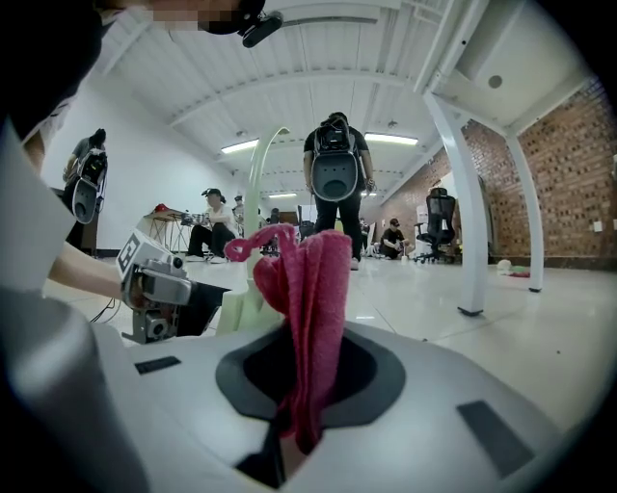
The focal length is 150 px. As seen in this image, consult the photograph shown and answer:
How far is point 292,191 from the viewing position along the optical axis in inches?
239.53

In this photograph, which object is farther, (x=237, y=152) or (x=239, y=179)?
(x=239, y=179)

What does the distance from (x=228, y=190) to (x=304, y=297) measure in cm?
539.0

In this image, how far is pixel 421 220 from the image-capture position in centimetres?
298.3

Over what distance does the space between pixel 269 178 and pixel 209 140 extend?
255.9 cm

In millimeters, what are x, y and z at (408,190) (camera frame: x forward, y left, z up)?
(3895, -2996, 1752)

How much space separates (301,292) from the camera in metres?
0.07

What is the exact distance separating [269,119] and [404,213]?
180.10 inches

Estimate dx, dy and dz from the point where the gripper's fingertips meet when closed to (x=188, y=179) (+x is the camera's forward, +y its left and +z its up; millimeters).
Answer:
(2596, 2987, 1667)

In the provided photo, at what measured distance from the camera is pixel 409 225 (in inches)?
154.06

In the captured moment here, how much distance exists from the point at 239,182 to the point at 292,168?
78.85 inches

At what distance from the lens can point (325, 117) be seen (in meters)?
2.46

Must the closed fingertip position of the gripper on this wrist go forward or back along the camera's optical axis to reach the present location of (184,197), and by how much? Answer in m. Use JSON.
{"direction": "forward", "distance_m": 2.571}

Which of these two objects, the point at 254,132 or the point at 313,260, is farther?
the point at 254,132

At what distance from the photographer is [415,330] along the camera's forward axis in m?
0.24

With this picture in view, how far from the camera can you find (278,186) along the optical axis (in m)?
5.82

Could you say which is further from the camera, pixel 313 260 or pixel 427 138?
pixel 427 138

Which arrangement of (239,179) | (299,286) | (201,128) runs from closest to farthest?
(299,286)
(201,128)
(239,179)

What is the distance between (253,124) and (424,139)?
4022 millimetres

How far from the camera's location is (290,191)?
19.948 feet

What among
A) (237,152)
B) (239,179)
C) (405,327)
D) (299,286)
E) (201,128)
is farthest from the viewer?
(239,179)

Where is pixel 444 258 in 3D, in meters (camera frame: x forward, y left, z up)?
(2.163, -2.489, -0.234)

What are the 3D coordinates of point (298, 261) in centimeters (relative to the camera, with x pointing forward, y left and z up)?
(7.3, 0.7, -0.8)

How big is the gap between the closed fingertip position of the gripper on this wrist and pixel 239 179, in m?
5.80

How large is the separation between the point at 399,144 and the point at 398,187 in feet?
6.03

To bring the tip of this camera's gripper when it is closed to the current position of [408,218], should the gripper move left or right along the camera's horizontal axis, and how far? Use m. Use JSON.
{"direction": "right", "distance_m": 2.957}

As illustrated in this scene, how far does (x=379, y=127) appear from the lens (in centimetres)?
252.5
